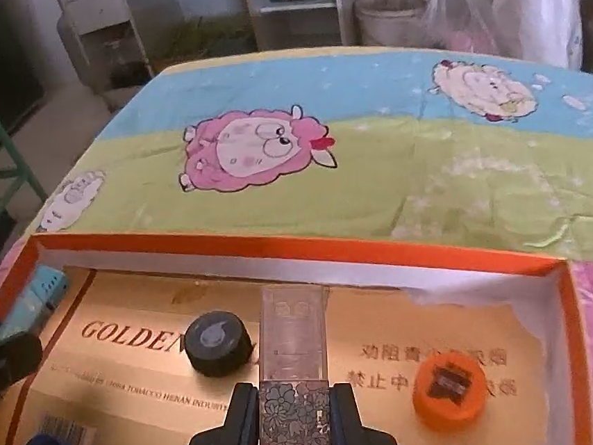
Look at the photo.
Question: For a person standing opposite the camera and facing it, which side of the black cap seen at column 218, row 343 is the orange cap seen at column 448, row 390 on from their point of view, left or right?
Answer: left

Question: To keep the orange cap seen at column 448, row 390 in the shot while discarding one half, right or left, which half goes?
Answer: left

